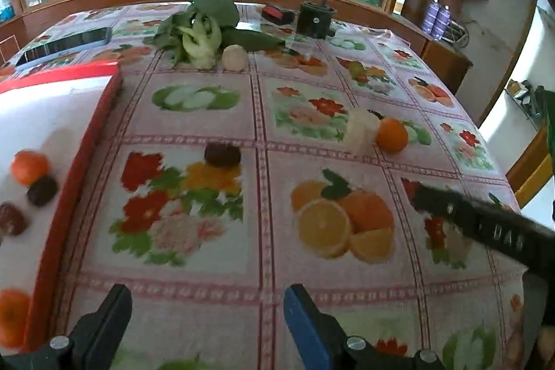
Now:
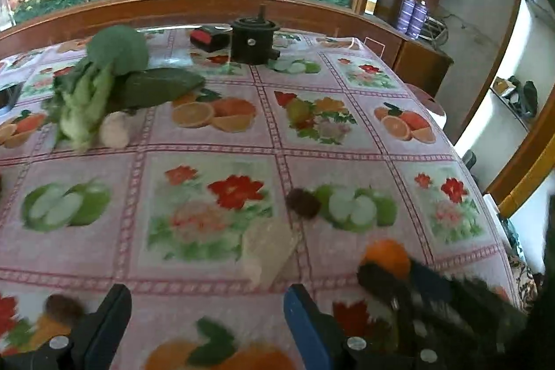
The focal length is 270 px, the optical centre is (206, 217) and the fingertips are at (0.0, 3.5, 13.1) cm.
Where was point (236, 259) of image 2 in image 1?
[338, 141]
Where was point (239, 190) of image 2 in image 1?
[329, 106]
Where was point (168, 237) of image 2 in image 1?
[290, 122]
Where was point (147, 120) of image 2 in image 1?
[250, 58]
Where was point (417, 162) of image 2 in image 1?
[441, 116]
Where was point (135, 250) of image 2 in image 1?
[268, 126]
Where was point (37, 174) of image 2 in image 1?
[162, 80]
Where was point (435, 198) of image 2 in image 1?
[455, 139]
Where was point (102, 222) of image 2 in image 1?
[238, 108]
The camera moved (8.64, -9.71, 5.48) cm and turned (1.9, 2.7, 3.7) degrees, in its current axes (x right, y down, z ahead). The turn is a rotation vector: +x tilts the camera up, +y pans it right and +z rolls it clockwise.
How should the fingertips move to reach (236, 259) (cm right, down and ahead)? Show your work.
In image 1: (338, 141)
Lens distortion: too large to triangulate
Estimated depth ≈ 17.3 cm
Right of the camera = (x - centre x) · depth / focal length = (236 - 206) · 17.3 / 270 = 1.9 cm
Down from the camera = (y - centre y) · depth / focal length = (259 - 217) · 17.3 / 270 = 2.7 cm
Offset = (right, down, depth) - fingertips = (1.9, 2.7, 17.3) - (0.0, 3.5, 13.1) = (1.9, -0.8, 4.2) cm
If I closed now, would that point be between the fingertips? no
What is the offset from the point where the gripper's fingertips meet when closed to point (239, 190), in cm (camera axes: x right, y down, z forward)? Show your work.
In image 1: (329, 106)
Lens distortion: too large to triangulate
Estimated depth ≈ 20.4 cm
Right of the camera = (x - centre x) · depth / focal length = (239 - 206) · 20.4 / 270 = 2.5 cm
Down from the camera = (y - centre y) · depth / focal length = (190 - 217) · 20.4 / 270 = -2.0 cm
Offset = (right, down, depth) - fingertips = (2.5, -2.0, 20.4) - (0.0, 3.5, 13.1) = (2.5, -5.5, 7.3) cm
If I closed now, would that point be between the fingertips? no
